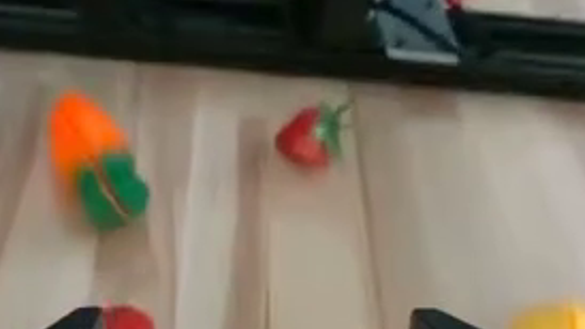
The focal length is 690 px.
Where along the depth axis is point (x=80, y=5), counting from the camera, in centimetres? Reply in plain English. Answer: From where the picture was taken, point (x=80, y=5) is about 43 cm away.
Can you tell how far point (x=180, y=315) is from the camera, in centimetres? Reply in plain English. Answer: Seen from the camera, point (x=180, y=315) lies at a depth of 32 cm.
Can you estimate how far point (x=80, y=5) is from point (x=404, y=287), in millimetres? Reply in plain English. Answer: Point (x=80, y=5) lies at a distance from point (x=404, y=287) of about 261 mm.
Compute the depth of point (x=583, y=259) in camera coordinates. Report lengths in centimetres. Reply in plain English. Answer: The camera sees point (x=583, y=259) at a depth of 38 cm.
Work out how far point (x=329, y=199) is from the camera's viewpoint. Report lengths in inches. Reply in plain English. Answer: The camera sees point (x=329, y=199) at a depth of 15 in.
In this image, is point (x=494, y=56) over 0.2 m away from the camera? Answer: Yes
